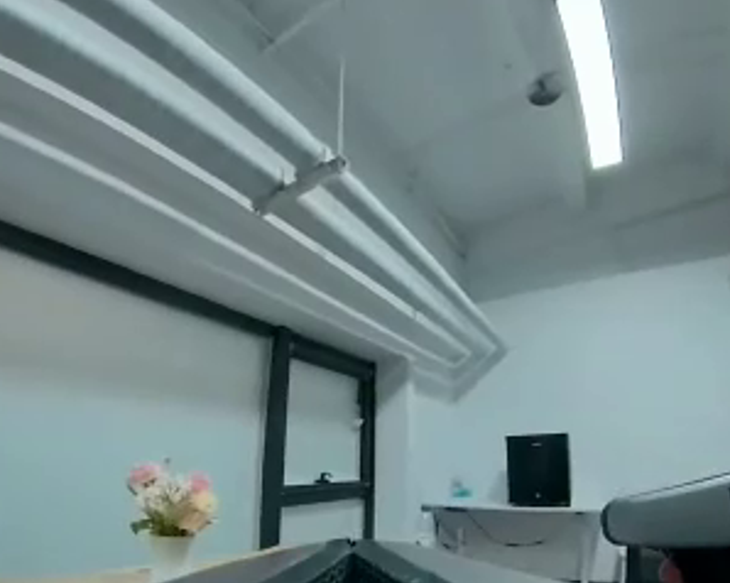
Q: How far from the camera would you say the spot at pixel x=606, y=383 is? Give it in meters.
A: 2.645
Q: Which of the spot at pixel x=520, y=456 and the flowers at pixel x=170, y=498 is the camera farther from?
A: spot at pixel x=520, y=456
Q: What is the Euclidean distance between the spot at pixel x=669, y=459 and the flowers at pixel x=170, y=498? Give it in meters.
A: 3.217
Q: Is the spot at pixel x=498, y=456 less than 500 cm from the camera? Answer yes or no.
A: Yes
